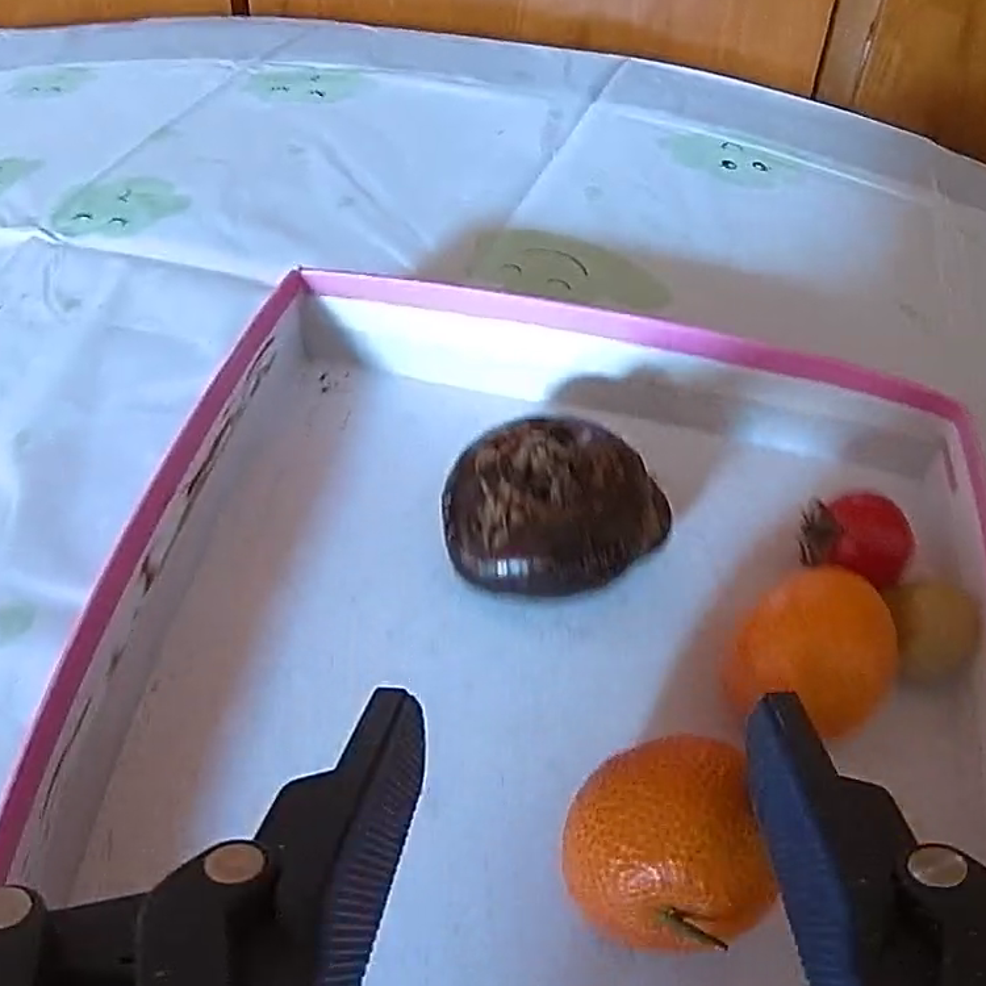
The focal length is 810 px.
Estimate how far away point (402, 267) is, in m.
0.254
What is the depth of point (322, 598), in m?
0.173
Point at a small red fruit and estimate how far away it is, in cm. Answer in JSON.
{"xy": [861, 530], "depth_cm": 17.7}
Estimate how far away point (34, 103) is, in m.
0.340
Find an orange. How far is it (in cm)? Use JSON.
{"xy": [664, 851], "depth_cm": 11.4}
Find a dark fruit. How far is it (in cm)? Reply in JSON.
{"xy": [555, 506], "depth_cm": 16.7}
